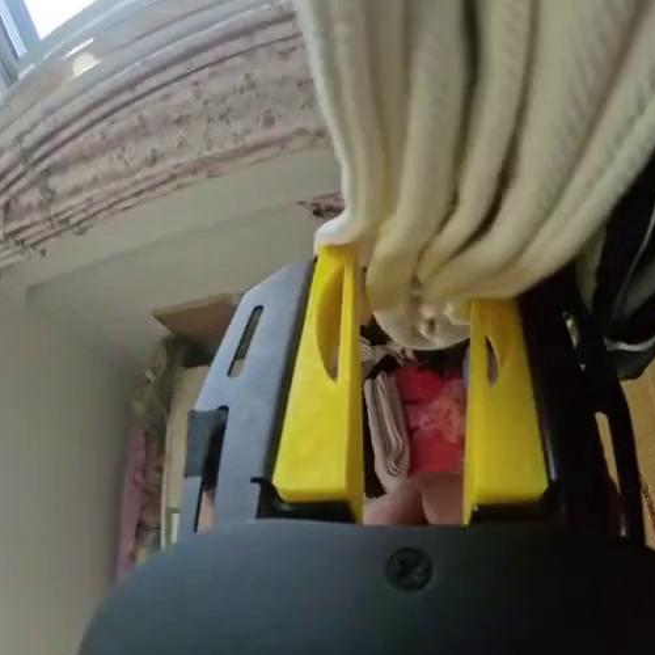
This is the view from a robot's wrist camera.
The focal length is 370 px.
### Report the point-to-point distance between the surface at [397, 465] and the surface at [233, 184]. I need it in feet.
Straight line: 5.2 ft.

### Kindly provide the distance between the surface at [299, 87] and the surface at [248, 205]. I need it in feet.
Close to 2.4 ft.

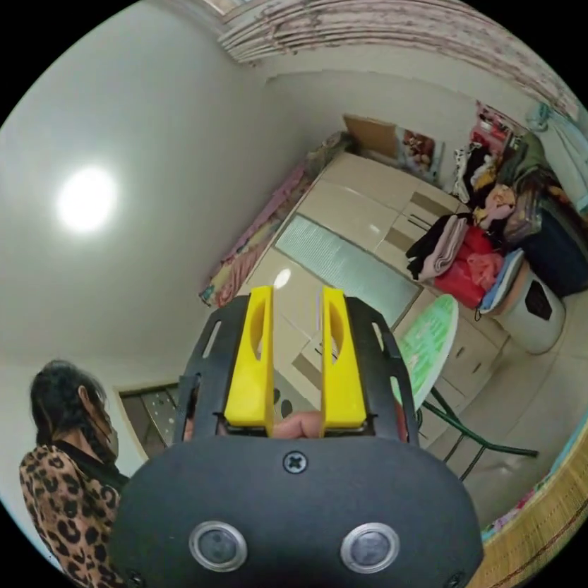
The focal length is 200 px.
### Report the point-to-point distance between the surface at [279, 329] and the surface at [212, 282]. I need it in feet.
Straight line: 4.3 ft.

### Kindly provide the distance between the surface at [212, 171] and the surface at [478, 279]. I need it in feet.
Close to 8.9 ft.

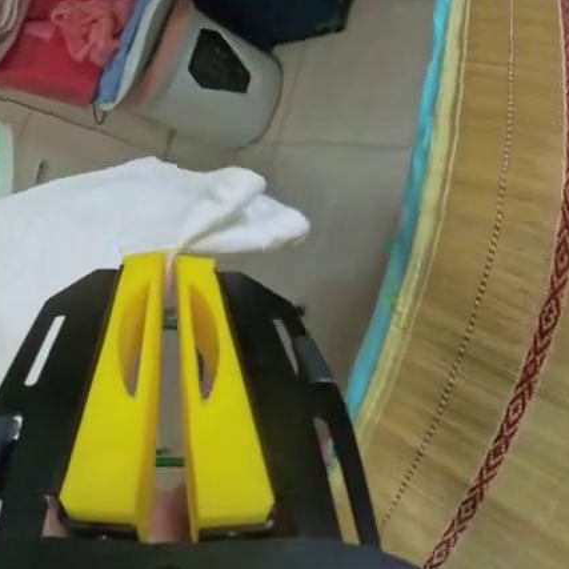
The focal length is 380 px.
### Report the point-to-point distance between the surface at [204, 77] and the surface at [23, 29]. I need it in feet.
Straight line: 2.1 ft.

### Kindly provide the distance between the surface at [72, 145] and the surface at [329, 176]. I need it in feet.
Close to 3.6 ft.

